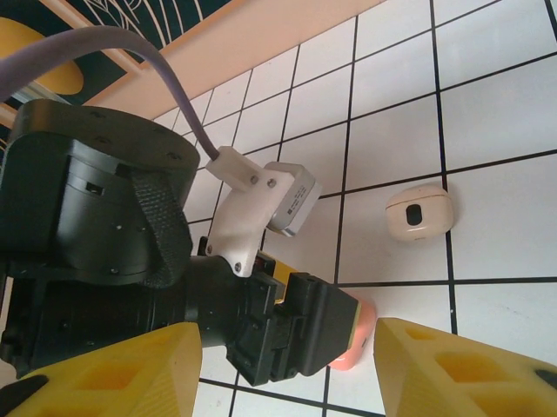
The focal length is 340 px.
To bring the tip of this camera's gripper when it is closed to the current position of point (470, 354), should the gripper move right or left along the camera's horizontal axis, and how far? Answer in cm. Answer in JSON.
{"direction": "right", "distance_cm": 3.7}

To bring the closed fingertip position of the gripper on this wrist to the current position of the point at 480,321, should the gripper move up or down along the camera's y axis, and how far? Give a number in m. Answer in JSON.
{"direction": "down", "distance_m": 0.043}

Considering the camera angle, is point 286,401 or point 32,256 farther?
point 286,401

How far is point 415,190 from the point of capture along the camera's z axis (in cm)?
29.3

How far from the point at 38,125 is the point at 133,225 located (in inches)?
1.90

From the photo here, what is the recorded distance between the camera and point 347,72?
0.448 m

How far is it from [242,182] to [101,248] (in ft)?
0.345

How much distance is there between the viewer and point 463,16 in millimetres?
374

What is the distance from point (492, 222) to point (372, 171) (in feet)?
0.407

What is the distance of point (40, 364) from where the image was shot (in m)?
0.138

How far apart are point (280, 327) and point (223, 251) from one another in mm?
59

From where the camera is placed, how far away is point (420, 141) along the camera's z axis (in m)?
0.336

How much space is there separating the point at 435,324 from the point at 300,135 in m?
0.279

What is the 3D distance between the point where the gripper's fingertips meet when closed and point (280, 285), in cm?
10.2

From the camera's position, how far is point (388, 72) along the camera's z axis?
1.325 ft

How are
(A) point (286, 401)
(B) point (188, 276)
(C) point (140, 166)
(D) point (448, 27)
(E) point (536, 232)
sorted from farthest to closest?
(D) point (448, 27) > (A) point (286, 401) > (E) point (536, 232) > (B) point (188, 276) > (C) point (140, 166)

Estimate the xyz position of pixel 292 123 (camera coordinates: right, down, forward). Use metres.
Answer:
(0.020, -0.121, 0.470)

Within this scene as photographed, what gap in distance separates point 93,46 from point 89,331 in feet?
0.379

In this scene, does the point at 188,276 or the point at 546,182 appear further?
the point at 546,182

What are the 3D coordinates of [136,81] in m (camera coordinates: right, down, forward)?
(-0.286, -0.264, 0.687)

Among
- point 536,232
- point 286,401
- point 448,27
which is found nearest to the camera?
point 536,232

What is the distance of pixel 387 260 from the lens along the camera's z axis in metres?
0.302

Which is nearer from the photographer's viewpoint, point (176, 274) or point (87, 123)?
point (87, 123)

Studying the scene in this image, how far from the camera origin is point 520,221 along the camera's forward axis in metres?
0.253

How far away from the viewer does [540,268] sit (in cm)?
23.3

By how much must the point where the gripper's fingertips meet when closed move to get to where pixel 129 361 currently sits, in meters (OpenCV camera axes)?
(-0.033, -0.003, -0.023)

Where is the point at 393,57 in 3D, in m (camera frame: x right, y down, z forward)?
(0.139, -0.186, 0.410)
